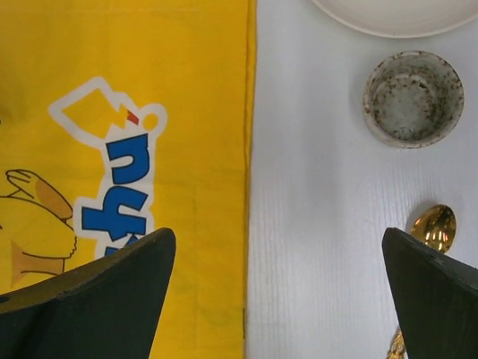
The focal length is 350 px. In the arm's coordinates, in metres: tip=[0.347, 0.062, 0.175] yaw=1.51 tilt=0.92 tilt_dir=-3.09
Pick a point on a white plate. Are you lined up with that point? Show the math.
White plate: pixel (403, 1)
Going straight down, the gripper lands at: (305, 216)
Gap right in the picture: about 0.083 m
Gap up in the picture: about 0.180 m
Picture right, in the arm's axes = (cos(yaw), sin(yaw)) = (cos(1.51), sin(1.51)) = (0.061, 0.998)
Picture up, in the arm's axes = (-sin(yaw), cos(yaw)) = (-0.998, 0.061)
Move = gap right * picture right + gap up * picture up = 0.083 * (0.061, 0.998) + 0.180 * (-0.998, 0.061) = (-0.175, 0.094) m
Goal = tip + move = (0.347, 0.062) + (-0.175, 0.094) = (0.172, 0.156) m
Length of the move = sqrt((-0.175)^2 + 0.094^2) = 0.199 m
Lined up (within 0.02 m)? 0.199 >= 0.02, so no
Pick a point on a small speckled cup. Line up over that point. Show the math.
Small speckled cup: pixel (413, 99)
Going straight down, the gripper lands at: (305, 216)
Gap right in the picture: about 0.089 m
Gap up in the picture: about 0.097 m
Picture right, in the arm's axes = (cos(yaw), sin(yaw)) = (cos(1.51), sin(1.51)) = (0.061, 0.998)
Picture up, in the arm's axes = (-sin(yaw), cos(yaw)) = (-0.998, 0.061)
Move = gap right * picture right + gap up * picture up = 0.089 * (0.061, 0.998) + 0.097 * (-0.998, 0.061) = (-0.091, 0.095) m
Goal = tip + move = (0.347, 0.062) + (-0.091, 0.095) = (0.256, 0.157) m
Length of the move = sqrt((-0.091)^2 + 0.095^2) = 0.132 m
Already lined up (within 0.02 m)? 0.132 >= 0.02, so no
